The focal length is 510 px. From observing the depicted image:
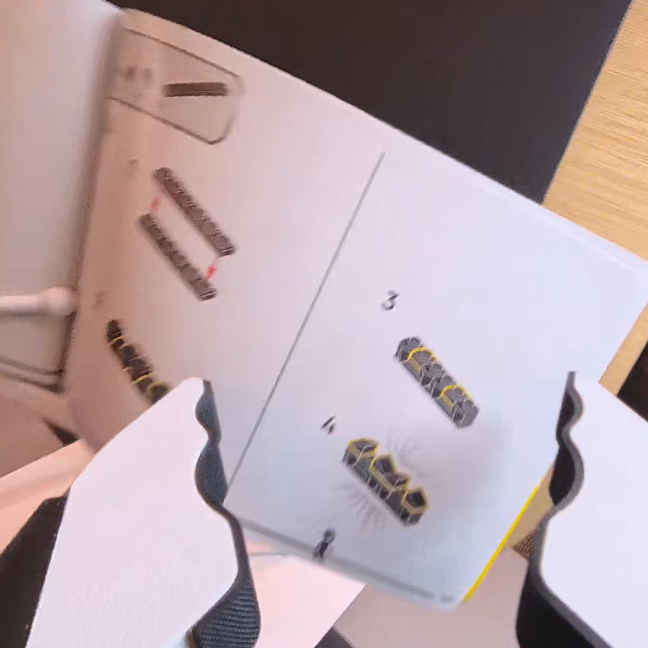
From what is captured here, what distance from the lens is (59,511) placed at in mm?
86

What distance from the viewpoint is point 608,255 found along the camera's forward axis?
14.1cm

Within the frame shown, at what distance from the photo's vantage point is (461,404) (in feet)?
0.484

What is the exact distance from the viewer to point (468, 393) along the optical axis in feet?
0.483

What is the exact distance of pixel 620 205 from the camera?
5.56 inches

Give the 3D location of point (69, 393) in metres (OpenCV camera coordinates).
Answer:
(-0.089, 0.028, 0.194)

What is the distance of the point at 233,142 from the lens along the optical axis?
0.153m

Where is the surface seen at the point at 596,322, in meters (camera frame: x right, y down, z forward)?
(0.082, 0.001, 0.143)

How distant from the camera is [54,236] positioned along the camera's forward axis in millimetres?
191

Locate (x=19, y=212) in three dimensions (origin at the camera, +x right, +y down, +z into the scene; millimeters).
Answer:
(-97, -33, 190)

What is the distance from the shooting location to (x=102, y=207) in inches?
7.04

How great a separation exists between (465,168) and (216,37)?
8.5 cm

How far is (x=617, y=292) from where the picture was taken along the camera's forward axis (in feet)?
0.464
